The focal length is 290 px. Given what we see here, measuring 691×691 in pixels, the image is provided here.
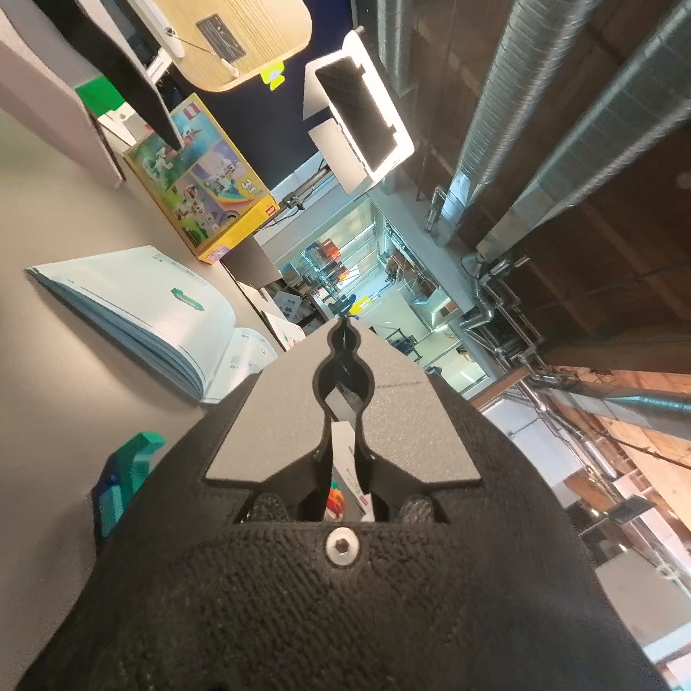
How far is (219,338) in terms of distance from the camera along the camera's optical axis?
0.943 feet

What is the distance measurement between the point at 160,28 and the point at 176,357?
51.8 cm

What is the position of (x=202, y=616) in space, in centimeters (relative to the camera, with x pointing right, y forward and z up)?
(-2.1, 4.3, -4.0)

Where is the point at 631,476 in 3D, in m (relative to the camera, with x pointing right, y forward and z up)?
(4.791, 4.864, -2.201)

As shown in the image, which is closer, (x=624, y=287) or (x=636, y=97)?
(x=636, y=97)

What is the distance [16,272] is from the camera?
0.527 ft

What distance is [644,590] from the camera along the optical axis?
456.5 centimetres

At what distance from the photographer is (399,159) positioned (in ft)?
1.883

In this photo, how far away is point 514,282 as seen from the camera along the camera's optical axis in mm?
4448

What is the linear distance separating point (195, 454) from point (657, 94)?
2.561 m

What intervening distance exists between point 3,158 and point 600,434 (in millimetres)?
6441

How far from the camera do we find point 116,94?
1.055 feet

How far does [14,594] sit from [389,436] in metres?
0.127

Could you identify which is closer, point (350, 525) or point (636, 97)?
point (350, 525)

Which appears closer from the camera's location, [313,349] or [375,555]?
[375,555]

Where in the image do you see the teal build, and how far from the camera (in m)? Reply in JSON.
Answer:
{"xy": [123, 482], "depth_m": 0.120}

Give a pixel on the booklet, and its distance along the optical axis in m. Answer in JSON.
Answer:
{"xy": [149, 314], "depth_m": 0.216}

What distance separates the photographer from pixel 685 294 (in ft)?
8.083

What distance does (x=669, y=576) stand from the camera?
4591 mm
